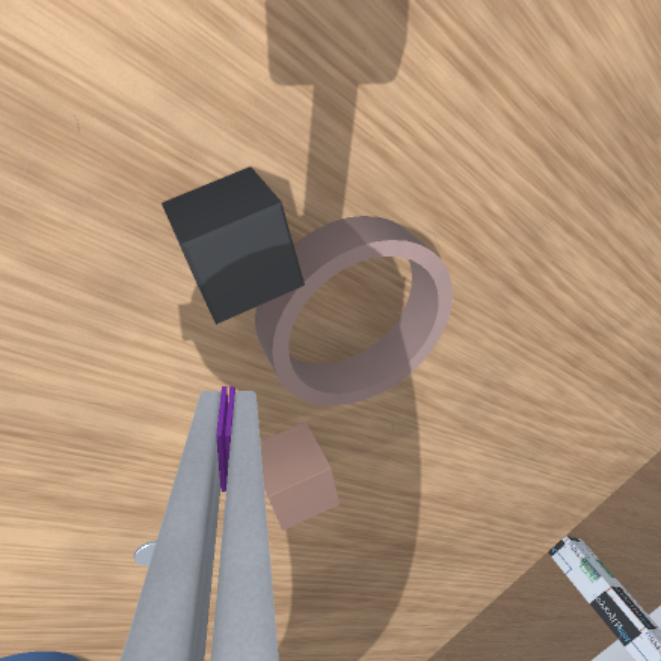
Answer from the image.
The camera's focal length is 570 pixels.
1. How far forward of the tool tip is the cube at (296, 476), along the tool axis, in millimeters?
Around 99 millimeters to go.
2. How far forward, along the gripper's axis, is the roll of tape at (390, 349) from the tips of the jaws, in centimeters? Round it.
About 14 centimeters along the axis.
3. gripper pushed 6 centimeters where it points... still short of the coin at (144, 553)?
yes
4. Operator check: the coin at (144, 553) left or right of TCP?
Looks like left.
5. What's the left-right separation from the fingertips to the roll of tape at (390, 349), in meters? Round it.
Approximately 0.07 meters to the right.
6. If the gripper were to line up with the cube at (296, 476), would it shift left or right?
That's right.
